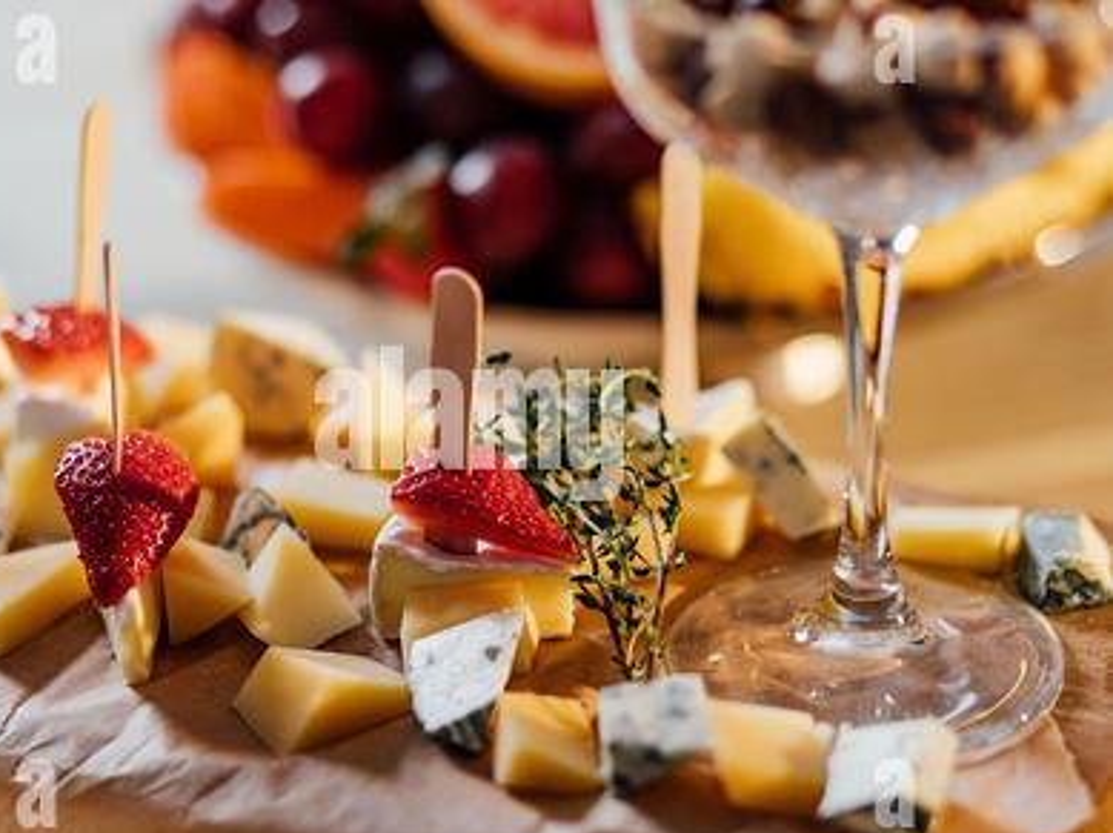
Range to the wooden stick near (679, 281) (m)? about 0.684 m
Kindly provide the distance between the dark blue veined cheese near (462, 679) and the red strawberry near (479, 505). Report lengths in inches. about 1.5 in
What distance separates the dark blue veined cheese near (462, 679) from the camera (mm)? about 636 mm
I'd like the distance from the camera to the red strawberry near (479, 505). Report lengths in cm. about 65.2 cm
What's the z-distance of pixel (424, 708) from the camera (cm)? about 63.7 cm
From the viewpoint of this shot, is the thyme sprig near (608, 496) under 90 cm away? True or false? true
